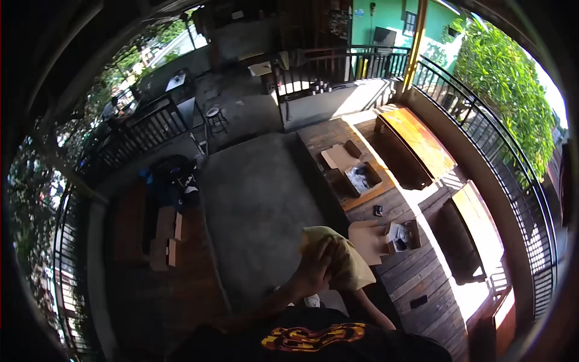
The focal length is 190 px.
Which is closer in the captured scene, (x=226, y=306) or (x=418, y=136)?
(x=226, y=306)

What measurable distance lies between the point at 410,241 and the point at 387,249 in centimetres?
22.0

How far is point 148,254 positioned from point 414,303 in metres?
2.247

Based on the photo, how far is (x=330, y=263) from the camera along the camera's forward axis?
0.454m

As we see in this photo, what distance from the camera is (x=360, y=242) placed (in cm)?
136.3

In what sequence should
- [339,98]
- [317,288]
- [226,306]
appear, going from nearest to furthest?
[317,288] → [226,306] → [339,98]

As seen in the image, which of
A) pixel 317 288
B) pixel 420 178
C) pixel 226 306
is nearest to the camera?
pixel 317 288

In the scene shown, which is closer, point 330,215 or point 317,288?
point 317,288

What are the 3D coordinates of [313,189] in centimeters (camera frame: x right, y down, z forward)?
(21.2, 4.3, 171.8)

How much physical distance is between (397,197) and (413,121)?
948 mm

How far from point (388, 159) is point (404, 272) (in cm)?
109.0

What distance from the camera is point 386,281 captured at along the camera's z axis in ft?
3.917

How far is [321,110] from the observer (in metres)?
1.982

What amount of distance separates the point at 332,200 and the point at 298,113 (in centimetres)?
103.0

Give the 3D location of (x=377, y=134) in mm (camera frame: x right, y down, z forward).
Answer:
(950, -553, 1826)

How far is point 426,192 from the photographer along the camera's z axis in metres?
1.432

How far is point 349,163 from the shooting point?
1.678 m

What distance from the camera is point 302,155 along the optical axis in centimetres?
188.4

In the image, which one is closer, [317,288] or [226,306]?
[317,288]

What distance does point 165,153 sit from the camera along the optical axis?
1.626 metres

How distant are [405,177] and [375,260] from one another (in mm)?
865

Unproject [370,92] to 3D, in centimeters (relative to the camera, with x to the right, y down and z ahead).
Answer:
(106.3, -122.0, 207.4)

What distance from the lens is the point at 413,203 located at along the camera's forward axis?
1.457 meters
